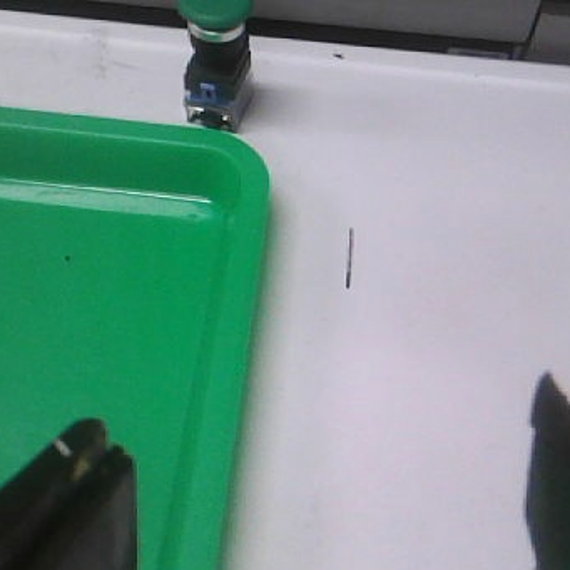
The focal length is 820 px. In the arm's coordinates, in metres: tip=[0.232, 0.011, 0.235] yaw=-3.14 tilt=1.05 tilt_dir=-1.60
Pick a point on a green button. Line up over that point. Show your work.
Green button: at (216, 4)
Where the gripper would land: below the image
Gap right in the image ≈ -0.045 m
Gap up in the image ≈ 0.311 m
Image right, in the arm's axes = (cos(yaw), sin(yaw)) = (cos(-3.14), sin(-3.14)) = (-1.000, -0.002)
Image up, in the arm's axes = (-sin(yaw), cos(yaw)) = (0.002, -1.000)
Move = gap right × image right + gap up × image up = -0.045 × (-1.000, -0.002) + 0.311 × (0.002, -1.000) = (0.046, -0.311) m
New position = tip + move = (0.232, 0.011) + (0.046, -0.311) = (0.278, -0.300) m
Length of the move = √(0.046² + (-0.311)²) = 0.314 m
Already lined up (within 0.02 m)? 0.314 ≥ 0.02, so no
